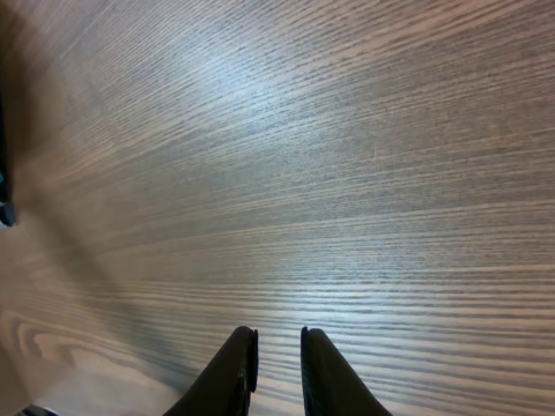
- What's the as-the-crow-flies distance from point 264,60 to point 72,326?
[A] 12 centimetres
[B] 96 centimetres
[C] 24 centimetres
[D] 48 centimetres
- [D] 48 centimetres
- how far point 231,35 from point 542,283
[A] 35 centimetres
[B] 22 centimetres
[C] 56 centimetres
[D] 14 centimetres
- [B] 22 centimetres
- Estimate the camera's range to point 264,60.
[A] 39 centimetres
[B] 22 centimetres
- [B] 22 centimetres
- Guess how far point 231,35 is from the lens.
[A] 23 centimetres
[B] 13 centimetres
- [A] 23 centimetres
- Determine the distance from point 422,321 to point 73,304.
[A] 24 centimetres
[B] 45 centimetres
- [B] 45 centimetres
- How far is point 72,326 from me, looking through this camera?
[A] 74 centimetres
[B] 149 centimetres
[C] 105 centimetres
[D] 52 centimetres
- [D] 52 centimetres
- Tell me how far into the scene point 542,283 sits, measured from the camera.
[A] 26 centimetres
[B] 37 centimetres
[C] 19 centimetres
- [C] 19 centimetres
